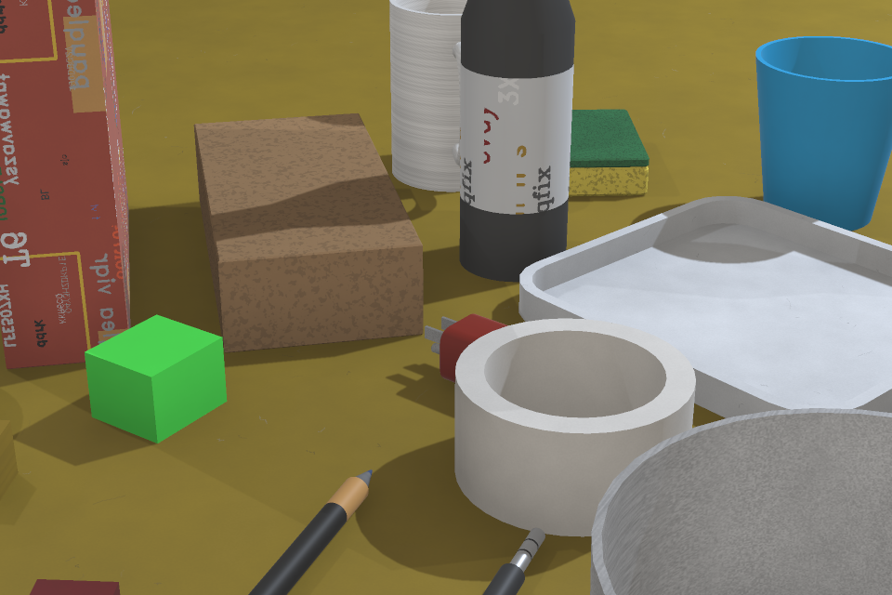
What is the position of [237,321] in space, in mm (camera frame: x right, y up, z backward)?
(-102, -12, -738)

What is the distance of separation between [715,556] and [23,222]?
14.29 inches

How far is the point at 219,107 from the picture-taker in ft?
3.571

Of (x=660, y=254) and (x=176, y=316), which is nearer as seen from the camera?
(x=176, y=316)

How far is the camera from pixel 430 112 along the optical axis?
3.018 feet

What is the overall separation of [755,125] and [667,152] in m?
0.087

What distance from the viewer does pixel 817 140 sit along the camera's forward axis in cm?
85.2

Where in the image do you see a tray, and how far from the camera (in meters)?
[739,302], 0.791 meters

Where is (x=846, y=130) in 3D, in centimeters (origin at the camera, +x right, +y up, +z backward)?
(22.5, 9.4, -84.5)

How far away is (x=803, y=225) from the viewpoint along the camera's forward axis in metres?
0.855

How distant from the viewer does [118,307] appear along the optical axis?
726mm

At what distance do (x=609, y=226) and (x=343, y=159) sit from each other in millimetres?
165

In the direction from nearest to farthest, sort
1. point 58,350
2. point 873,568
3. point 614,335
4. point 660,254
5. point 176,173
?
point 873,568 < point 614,335 < point 58,350 < point 660,254 < point 176,173

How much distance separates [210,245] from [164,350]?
14.1cm

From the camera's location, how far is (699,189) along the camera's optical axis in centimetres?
94.5

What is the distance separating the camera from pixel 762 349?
29.27 inches

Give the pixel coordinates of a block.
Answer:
(156,377)

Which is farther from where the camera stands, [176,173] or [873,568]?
[176,173]

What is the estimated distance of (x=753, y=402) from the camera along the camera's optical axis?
673 millimetres
